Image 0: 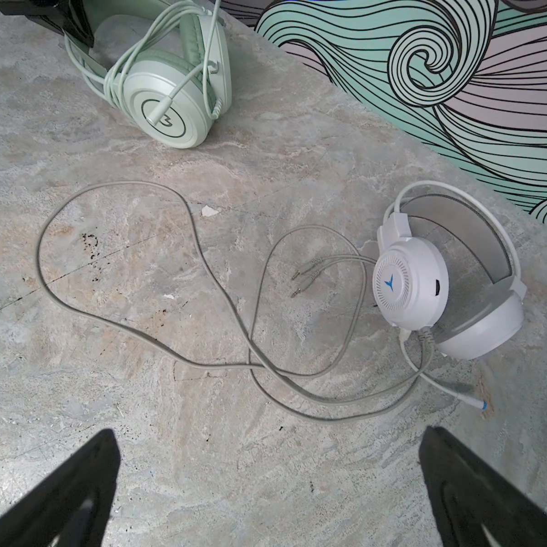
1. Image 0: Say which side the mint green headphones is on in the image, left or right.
left
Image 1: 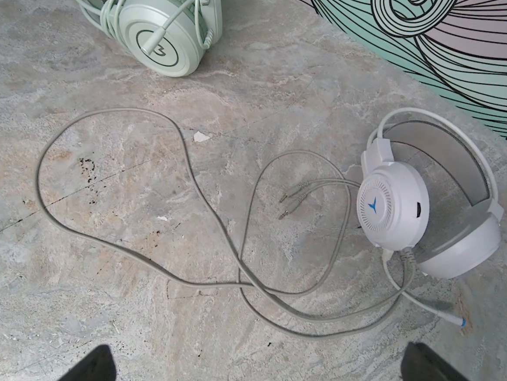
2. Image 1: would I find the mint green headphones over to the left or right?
left
